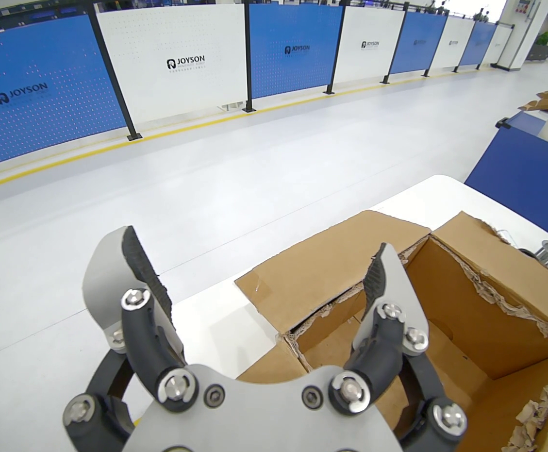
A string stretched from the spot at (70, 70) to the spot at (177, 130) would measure 3.3 ft.
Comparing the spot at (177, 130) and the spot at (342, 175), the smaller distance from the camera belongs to the spot at (342, 175).
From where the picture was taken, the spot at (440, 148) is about 8.1 ft away.
